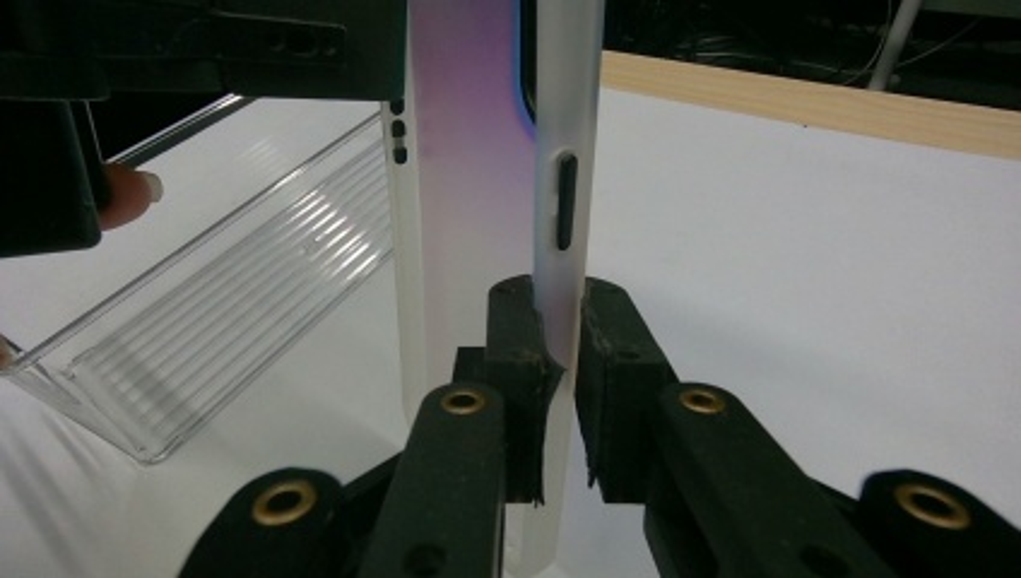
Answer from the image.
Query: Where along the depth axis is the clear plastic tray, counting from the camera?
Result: 9.8 inches.
